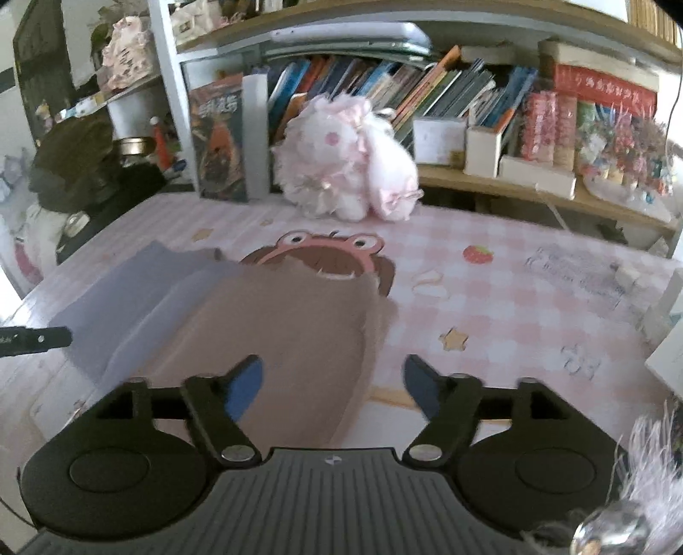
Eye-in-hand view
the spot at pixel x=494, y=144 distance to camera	38.3 cm
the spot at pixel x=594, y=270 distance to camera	29.1 cm
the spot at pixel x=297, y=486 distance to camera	4.7 cm
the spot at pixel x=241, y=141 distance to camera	47.4 cm
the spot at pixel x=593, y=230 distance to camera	35.2 cm
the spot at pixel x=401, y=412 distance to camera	21.5 cm
